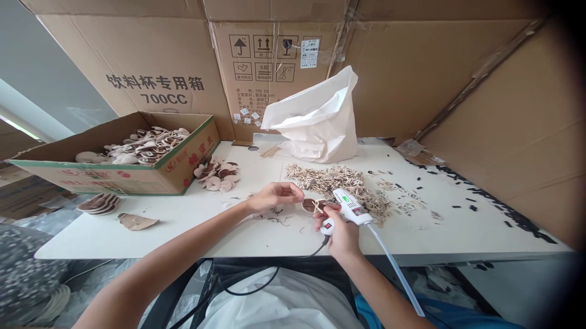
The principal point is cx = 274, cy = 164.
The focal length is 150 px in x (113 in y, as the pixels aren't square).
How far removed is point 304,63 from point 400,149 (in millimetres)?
664

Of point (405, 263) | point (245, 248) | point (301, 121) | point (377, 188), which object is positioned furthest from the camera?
point (405, 263)

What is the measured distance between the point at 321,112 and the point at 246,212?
0.377 meters

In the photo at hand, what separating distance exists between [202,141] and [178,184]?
217 millimetres

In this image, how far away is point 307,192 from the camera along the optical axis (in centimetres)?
46.4

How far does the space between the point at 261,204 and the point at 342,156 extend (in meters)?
0.446

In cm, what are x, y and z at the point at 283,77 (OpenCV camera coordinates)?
(2.9, -39.5, 49.4)

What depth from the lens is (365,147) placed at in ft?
2.406

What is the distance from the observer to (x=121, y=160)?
1.272 ft

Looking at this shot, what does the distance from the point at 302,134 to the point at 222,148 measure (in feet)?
1.236

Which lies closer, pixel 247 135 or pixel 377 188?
pixel 377 188

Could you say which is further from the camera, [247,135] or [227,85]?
[247,135]

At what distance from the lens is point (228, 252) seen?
0.314 meters

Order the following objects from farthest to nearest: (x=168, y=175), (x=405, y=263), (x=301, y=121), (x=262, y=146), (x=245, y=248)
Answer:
(x=405, y=263) > (x=262, y=146) > (x=301, y=121) > (x=168, y=175) > (x=245, y=248)

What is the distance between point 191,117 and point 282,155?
0.424 m

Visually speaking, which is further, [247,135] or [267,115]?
[247,135]

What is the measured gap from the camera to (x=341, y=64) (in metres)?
0.457

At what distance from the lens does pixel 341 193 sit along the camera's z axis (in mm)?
357

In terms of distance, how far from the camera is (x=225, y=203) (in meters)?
0.417

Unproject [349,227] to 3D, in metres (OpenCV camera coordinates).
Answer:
(0.151, 0.170, 0.294)

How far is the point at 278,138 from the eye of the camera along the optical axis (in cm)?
76.5

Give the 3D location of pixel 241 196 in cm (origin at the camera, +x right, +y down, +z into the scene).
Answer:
(-10.2, 12.6, 44.0)

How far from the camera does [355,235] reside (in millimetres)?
294
